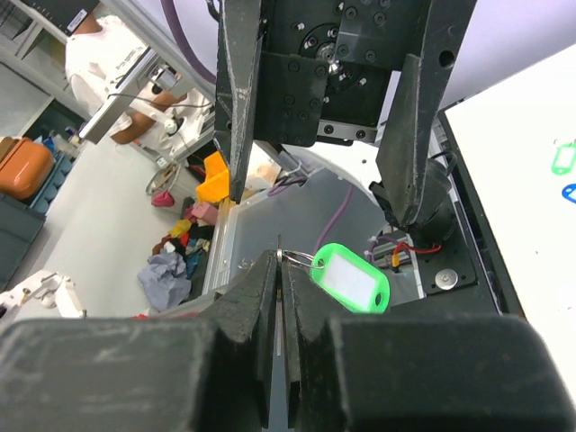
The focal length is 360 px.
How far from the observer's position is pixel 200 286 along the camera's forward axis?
7.600 ft

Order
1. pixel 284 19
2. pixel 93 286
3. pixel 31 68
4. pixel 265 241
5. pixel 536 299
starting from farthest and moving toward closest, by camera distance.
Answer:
pixel 31 68 → pixel 93 286 → pixel 265 241 → pixel 536 299 → pixel 284 19

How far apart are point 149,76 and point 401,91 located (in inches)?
31.38

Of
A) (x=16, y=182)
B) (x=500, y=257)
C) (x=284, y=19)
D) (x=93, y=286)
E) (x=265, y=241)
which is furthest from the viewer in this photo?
(x=93, y=286)

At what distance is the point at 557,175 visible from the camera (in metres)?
0.456

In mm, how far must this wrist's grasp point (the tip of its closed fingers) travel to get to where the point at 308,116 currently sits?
95

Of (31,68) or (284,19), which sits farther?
(31,68)

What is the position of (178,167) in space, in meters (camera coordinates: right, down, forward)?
(-0.807, -0.352, 2.659)

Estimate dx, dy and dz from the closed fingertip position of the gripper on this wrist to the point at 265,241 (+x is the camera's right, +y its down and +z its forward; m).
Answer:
(-0.044, 0.041, 0.636)

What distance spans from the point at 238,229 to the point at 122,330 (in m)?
0.851

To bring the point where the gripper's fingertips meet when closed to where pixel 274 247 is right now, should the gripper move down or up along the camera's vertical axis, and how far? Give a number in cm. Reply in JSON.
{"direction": "down", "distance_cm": 5.0}

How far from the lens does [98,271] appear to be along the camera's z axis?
2.195m

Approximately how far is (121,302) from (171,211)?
2.702 ft

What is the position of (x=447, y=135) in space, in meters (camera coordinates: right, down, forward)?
(0.281, -0.138, 0.612)

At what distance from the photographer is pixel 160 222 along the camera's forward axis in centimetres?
270.7

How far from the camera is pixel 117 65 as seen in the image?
49.21 inches

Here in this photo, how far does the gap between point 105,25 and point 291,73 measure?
1.451 m

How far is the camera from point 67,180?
2.288 metres

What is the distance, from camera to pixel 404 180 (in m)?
0.151

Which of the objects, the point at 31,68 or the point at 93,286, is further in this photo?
the point at 31,68

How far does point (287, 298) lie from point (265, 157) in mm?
770

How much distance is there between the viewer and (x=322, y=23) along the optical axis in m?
0.191

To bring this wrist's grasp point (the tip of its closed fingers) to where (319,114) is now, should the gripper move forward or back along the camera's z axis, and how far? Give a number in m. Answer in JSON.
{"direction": "forward", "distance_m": 0.055}

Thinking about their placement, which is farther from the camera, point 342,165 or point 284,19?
point 342,165

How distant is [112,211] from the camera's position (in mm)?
2435

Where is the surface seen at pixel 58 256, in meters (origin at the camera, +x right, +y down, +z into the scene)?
(-1.330, 0.246, 2.046)

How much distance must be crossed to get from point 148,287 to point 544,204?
7.528 ft
